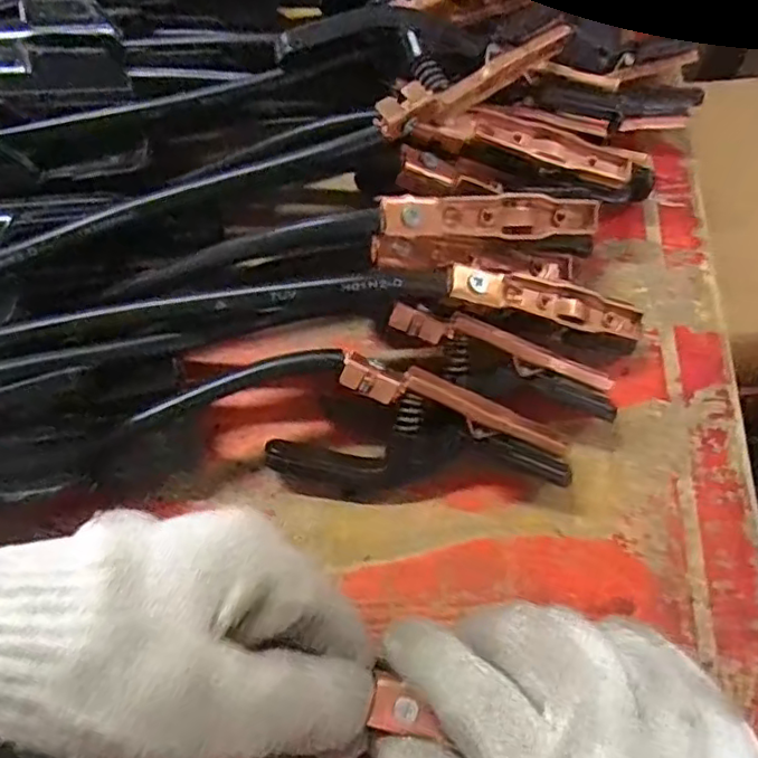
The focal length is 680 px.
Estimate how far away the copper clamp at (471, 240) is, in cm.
27.5
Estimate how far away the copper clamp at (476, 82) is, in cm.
27.2
